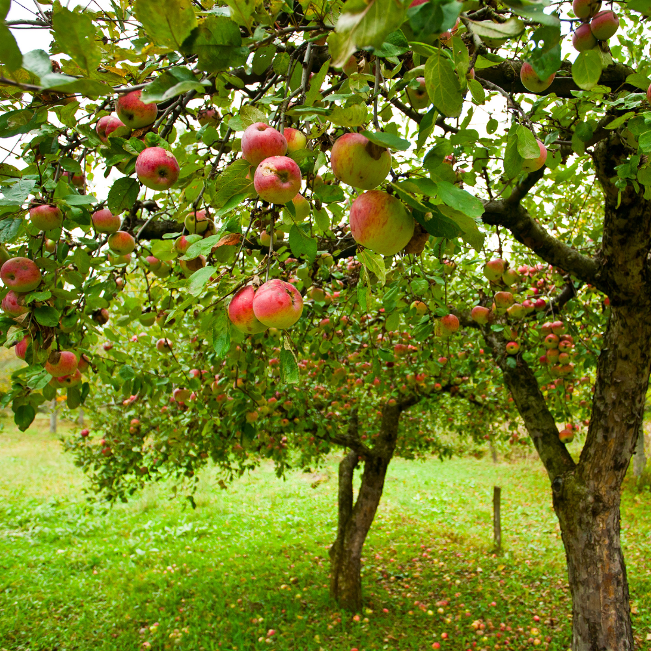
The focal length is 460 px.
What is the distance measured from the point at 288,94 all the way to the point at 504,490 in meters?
14.0

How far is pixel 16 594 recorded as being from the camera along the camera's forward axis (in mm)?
6281

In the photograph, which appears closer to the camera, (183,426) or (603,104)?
(603,104)

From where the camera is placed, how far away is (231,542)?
8.54m

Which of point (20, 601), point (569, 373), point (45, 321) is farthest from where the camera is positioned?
point (20, 601)

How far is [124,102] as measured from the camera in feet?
3.84

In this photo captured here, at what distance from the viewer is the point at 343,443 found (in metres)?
5.87

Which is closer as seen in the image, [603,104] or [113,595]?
[603,104]

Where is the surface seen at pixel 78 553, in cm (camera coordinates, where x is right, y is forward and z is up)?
(-419, 784, -386)

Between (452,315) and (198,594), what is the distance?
5709mm

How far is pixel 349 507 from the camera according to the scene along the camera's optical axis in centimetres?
644

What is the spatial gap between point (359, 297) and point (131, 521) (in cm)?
977

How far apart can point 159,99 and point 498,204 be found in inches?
89.8

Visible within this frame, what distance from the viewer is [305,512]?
10508 millimetres

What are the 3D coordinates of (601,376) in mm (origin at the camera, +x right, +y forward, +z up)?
(1827, 3055, -338)

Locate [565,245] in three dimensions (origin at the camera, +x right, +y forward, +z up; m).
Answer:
(1.55, 2.98, 0.51)

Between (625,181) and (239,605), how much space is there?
640 centimetres

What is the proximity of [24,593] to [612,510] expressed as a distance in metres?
7.28

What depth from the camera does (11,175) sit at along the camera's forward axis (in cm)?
139

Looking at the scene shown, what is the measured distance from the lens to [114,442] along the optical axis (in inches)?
225

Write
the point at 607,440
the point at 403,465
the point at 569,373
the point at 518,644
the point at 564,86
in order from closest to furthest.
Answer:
1. the point at 564,86
2. the point at 607,440
3. the point at 569,373
4. the point at 518,644
5. the point at 403,465

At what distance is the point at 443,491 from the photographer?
13.0m

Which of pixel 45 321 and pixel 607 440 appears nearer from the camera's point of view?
pixel 45 321
